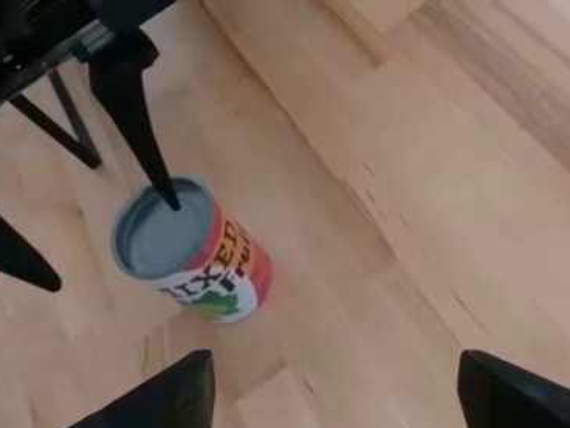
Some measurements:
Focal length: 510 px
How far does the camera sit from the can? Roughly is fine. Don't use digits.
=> two hundred sixty-six millimetres
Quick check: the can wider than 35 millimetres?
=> yes
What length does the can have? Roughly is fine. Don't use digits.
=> ninety-nine millimetres
